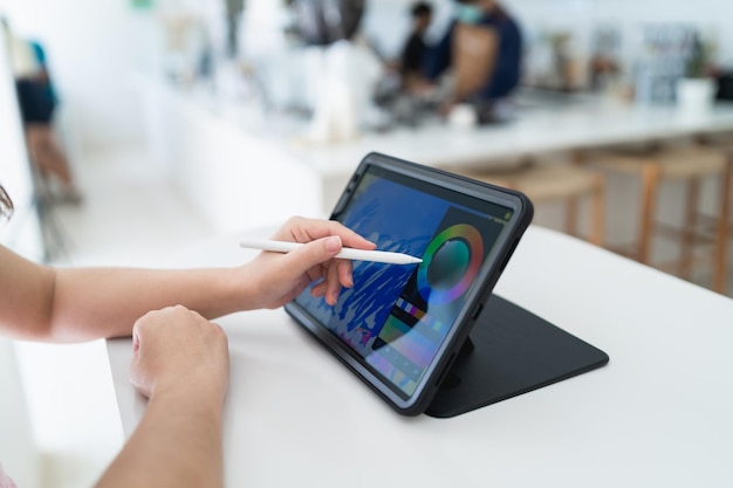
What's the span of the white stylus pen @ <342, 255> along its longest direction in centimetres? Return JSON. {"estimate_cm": 15.3}
